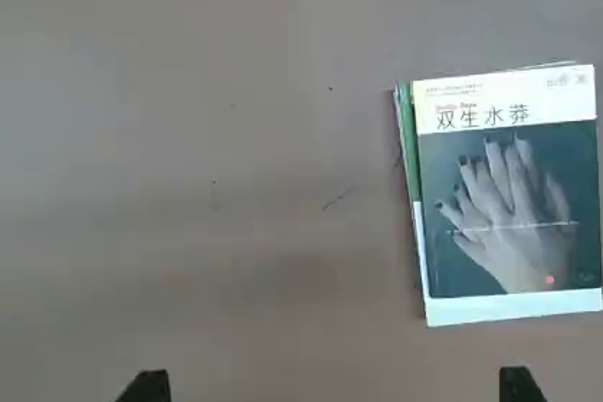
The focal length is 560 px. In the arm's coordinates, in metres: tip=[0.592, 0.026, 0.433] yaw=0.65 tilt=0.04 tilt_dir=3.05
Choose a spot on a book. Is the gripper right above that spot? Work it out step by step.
Book: pixel (521, 211)
Where the gripper would land: (377, 192)
Error right in the picture ≈ 0.137 m
Error up in the picture ≈ -0.013 m
Picture right, in the arm's axes = (cos(yaw), sin(yaw)) = (cos(0.65), sin(0.65)) = (0.796, 0.605)
Picture up, in the arm's axes = (-sin(yaw), cos(yaw)) = (-0.605, 0.796)
Move = error right × picture right + error up × picture up = 0.137 × (0.796, 0.605) + (-0.013) × (-0.605, 0.796) = (0.117, 0.073) m
Target = tip + move = (0.592, 0.026) + (0.117, 0.073) = (0.709, 0.099) m
Distance to move = √(0.117² + 0.073²) = 0.138 m
Lined up (within 0.02 m)? 0.138 ≥ 0.02, so no
